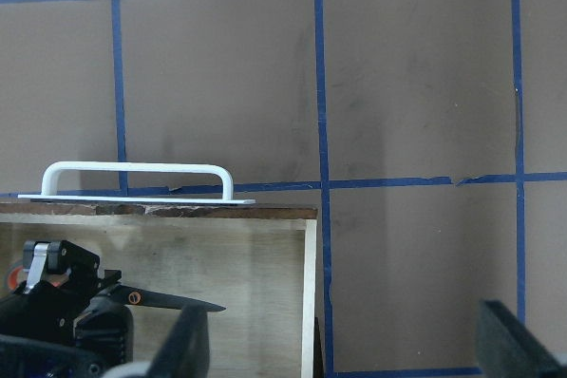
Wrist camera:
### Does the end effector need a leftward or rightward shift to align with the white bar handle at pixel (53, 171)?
I'm going with left.

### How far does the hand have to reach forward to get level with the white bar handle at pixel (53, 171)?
Around 23.0 cm to go.

